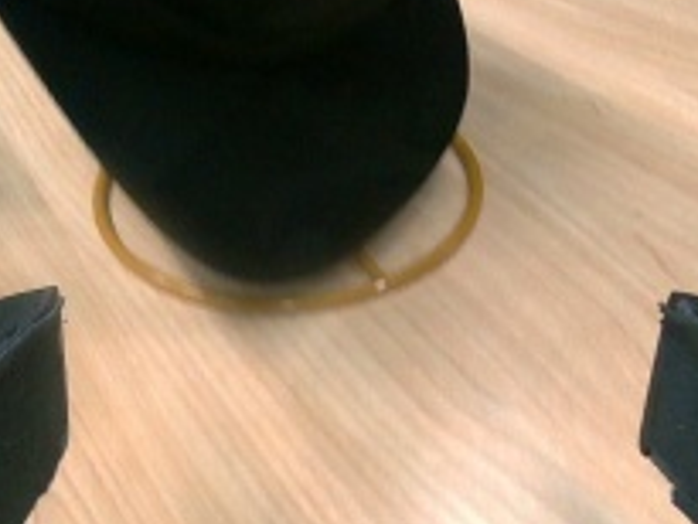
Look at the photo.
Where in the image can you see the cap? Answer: (243, 79)
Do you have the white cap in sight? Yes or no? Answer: no
